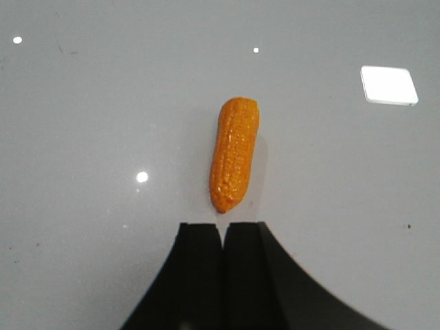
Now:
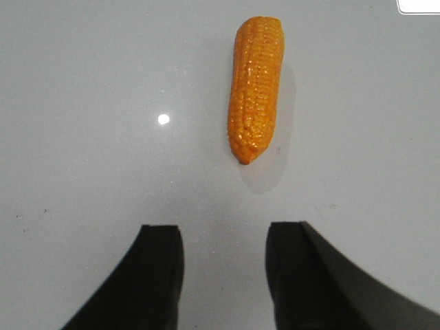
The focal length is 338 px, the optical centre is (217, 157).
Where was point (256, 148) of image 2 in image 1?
[232, 199]
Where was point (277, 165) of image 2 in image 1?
[248, 217]
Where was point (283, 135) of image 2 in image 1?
[255, 193]
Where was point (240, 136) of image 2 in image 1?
[219, 189]
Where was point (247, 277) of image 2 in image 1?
hidden
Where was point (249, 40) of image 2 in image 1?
[231, 114]
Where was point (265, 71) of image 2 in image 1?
[243, 139]
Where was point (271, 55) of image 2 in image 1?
[248, 127]
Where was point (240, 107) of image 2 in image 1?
[221, 165]
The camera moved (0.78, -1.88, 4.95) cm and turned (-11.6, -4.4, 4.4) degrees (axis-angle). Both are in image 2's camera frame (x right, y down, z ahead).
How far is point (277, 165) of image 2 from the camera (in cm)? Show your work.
In image 1: (248, 217)
Lens distortion: small
Corrected for the turn = (248, 217) rotated by (11.6, 4.4, -4.4) degrees = (276, 145)
Disparity in y = 145 - 165 = -20 px
Pixels from centre = 145 - 157 = -12 px
Depth = (focal length * move down - pixels from centre * move ahead) / disparity = (338 * (-1.88) - (-12) * 4.95) / (-20) = (-635.44 - (-59.4)) / (-20) = -576.04 / (-20) = 28.8 cm
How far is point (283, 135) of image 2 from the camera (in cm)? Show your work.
In image 1: (255, 193)
Lens distortion: small
Corrected for the turn = (255, 193) rotated by (11.6, 4.4, -4.4) degrees = (282, 120)
Disparity in y = 120 - 135 = -15 px
Pixels from centre = 120 - 157 = -37 px
Depth = (focal length * move down - pixels from centre * move ahead) / disparity = (338 * (-1.88) - (-37) * 4.95) / (-15) = (-635.44 - (-183.15)) / (-15) = -452.29 / (-15) = 30.2 cm
